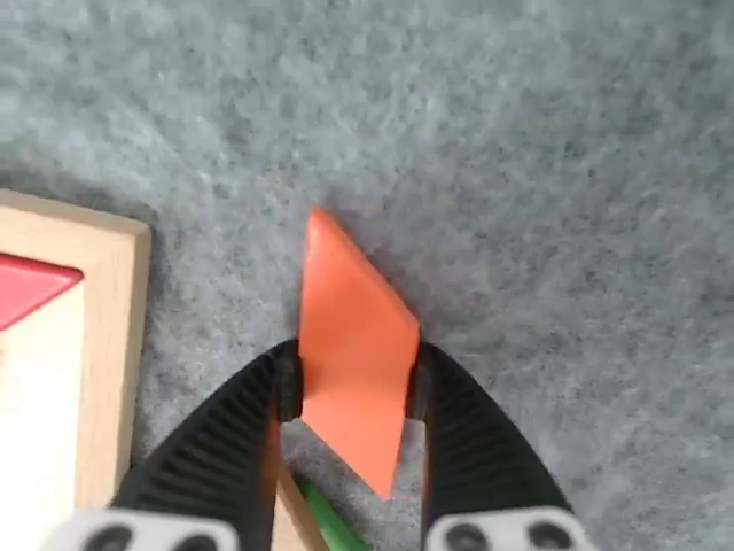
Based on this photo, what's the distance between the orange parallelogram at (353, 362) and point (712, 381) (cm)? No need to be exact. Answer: Estimated: 8 cm.
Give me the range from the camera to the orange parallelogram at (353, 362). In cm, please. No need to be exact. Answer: 11 cm.
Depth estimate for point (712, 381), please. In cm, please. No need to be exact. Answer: It's 12 cm away.
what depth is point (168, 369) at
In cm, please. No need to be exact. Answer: Estimated at 12 cm.
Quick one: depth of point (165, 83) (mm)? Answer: Depth: 97 mm.
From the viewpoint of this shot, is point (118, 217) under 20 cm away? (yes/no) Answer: Yes.
